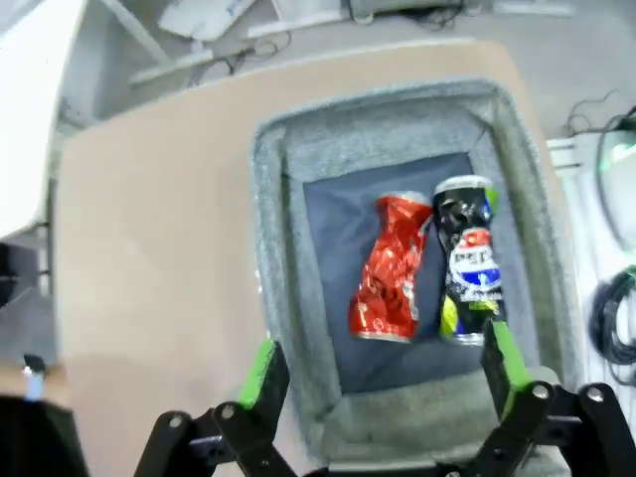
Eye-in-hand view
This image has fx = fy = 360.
Compare the depth of the point at 246,40 and the grey basket at 273,248; which is closer to the camera?
=> the grey basket at 273,248
Compare the depth of the point at 254,34 and the point at 509,431; which is closer to the camera?
=> the point at 509,431
Compare the depth of the point at 88,66 and the point at 394,226; which is closer to the camera?
=> the point at 394,226
Compare the depth of the point at 263,32 and the point at 307,296; which is closer to the camera?
=> the point at 307,296
Find the distance between the point at 307,296 and the point at 394,226. Measure in meters.
=> approximately 0.101m
Give me the direct distance from the point at 263,32 to the grey basket at 273,248. Measure in meters.
=> approximately 1.518m
